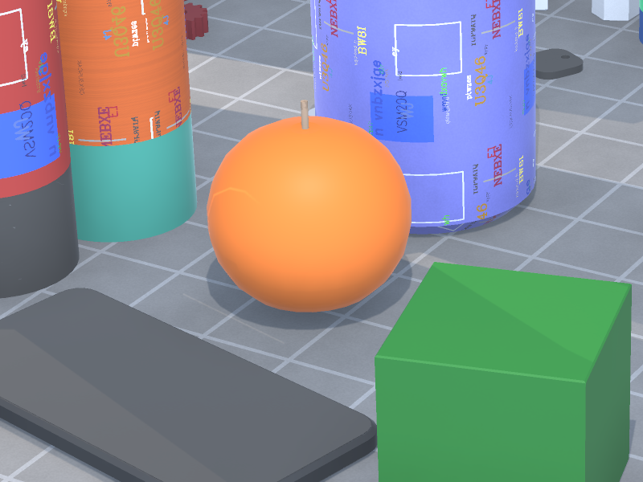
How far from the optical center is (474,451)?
2.480ft

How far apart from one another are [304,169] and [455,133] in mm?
87

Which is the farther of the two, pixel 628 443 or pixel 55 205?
pixel 55 205

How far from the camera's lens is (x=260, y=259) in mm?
881

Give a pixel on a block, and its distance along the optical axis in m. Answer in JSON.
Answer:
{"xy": [505, 379], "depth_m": 0.742}

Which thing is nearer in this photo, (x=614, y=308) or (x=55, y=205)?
(x=614, y=308)

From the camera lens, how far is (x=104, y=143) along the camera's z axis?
95.2 cm

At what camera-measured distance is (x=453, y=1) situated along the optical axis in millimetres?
919

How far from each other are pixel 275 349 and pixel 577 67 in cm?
26.9

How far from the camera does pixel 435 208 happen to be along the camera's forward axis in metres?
0.955

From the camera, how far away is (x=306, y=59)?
112.5 cm

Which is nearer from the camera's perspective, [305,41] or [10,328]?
[10,328]

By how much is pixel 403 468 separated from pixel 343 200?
13.7 centimetres

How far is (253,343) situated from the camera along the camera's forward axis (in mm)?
894

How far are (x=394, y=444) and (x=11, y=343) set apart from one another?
178 mm

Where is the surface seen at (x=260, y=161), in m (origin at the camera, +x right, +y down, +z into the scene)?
(-0.021, -0.028, 0.883)

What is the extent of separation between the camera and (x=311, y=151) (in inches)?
34.69

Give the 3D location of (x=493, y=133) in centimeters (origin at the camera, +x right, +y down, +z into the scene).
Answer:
(6.4, -4.0, 94.9)
